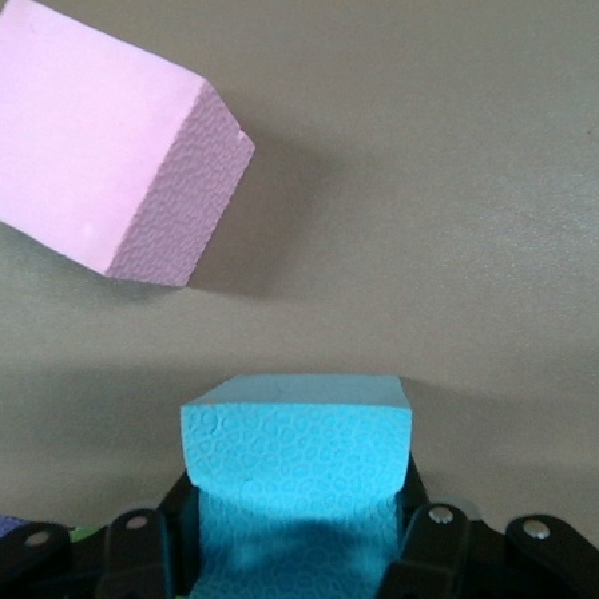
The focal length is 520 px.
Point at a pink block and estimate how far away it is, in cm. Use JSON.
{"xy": [82, 138], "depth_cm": 13.8}
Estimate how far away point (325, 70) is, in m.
0.20
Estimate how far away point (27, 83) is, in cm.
14.0
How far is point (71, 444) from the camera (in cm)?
19.3
